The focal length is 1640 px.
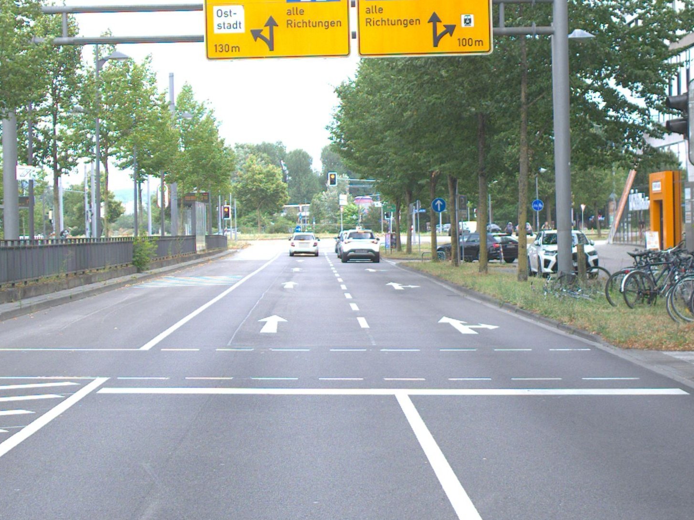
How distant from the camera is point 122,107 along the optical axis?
51.4 meters

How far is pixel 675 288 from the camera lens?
94.2 feet

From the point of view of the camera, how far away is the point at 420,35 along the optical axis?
36.4 m

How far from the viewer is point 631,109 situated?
140ft

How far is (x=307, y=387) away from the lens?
623 inches

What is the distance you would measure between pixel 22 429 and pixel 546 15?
102 ft

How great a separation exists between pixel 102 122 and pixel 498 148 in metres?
12.3

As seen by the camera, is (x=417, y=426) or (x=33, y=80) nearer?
(x=417, y=426)

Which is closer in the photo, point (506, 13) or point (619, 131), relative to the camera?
point (506, 13)

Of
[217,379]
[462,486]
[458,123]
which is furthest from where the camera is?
[458,123]

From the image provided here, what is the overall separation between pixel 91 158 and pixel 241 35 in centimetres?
785

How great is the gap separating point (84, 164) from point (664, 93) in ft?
49.7

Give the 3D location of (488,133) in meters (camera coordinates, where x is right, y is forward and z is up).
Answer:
(4.53, 52.90, 4.03)

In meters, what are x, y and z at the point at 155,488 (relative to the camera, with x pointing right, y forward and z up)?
(-1.14, 9.74, -1.35)

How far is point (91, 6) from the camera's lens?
36.5 meters

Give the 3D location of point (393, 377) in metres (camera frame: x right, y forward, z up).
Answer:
(0.48, 17.06, -1.21)

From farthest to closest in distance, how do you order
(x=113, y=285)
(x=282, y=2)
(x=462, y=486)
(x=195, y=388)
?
(x=113, y=285) → (x=282, y=2) → (x=195, y=388) → (x=462, y=486)

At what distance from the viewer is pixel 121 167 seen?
51.7 meters

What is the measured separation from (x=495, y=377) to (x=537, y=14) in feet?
85.8

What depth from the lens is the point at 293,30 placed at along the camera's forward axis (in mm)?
36386

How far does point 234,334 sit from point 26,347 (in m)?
3.51

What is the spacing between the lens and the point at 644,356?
64.3 feet
